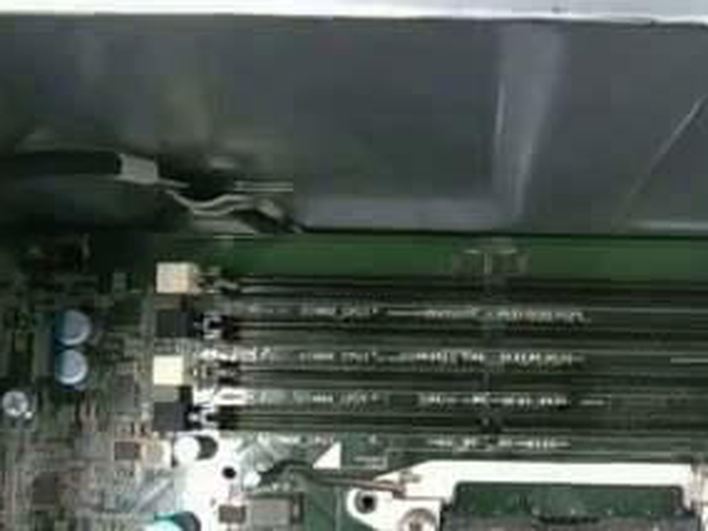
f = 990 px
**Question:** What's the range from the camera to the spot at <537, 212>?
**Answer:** Close to 211 mm.

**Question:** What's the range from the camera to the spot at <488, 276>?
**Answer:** Close to 230 mm.

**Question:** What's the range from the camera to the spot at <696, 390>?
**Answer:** Close to 219 mm.

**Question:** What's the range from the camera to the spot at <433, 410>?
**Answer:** Close to 226 mm.

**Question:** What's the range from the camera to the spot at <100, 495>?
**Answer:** Close to 235 mm.

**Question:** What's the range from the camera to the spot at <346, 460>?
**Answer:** Close to 229 mm.

